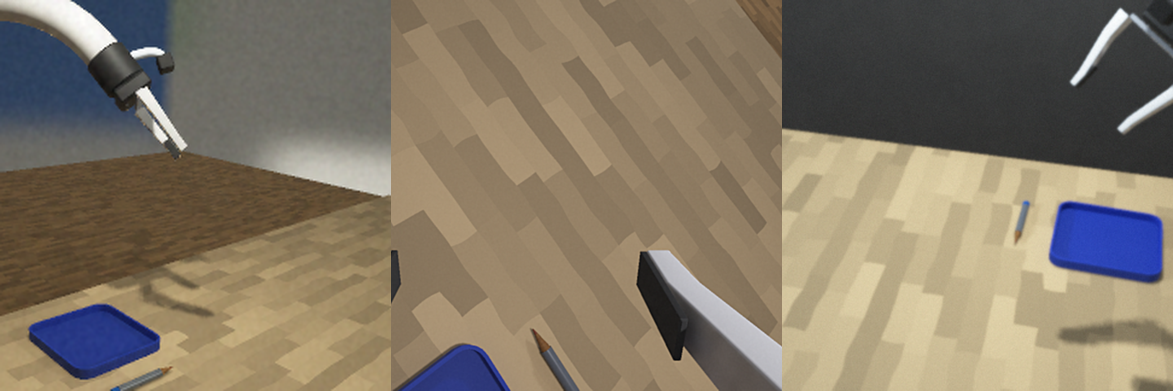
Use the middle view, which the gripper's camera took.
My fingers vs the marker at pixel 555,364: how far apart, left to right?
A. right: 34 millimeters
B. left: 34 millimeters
A

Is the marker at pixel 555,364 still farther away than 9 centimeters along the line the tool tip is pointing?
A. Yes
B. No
A

